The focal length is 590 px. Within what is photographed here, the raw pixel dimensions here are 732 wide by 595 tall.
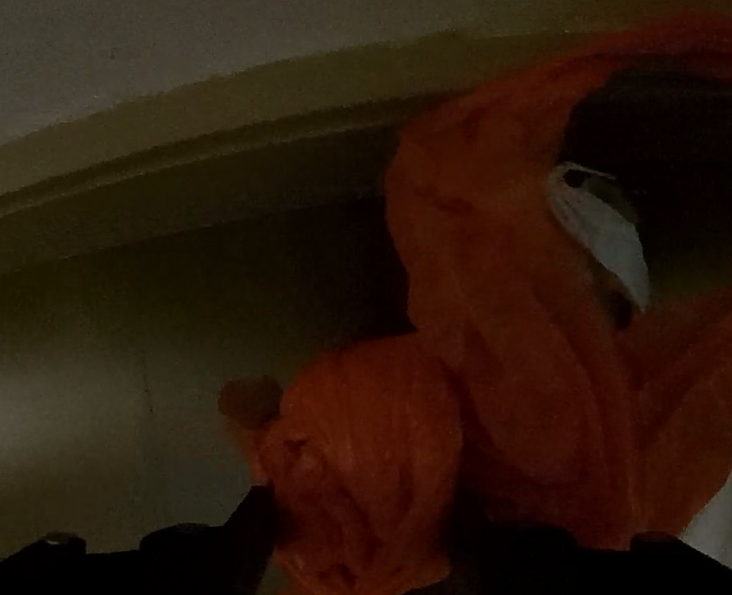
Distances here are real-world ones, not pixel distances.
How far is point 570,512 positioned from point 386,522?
0.04 meters

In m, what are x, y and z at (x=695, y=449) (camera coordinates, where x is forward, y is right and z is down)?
(0.115, 0.074, 0.032)

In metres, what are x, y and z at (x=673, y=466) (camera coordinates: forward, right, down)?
(0.115, 0.068, 0.036)

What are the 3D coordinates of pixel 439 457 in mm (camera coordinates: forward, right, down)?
(116, 15, 32)

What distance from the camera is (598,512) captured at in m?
0.11

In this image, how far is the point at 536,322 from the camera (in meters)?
0.12

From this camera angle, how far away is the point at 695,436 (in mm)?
115

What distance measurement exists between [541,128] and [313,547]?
103 mm

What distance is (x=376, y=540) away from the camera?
4.48 inches

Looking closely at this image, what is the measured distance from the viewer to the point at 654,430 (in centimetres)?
11.5

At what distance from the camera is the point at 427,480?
115 millimetres

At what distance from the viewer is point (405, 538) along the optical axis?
0.371 feet

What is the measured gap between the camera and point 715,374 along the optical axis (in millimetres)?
115

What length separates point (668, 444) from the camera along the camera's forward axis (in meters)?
0.12
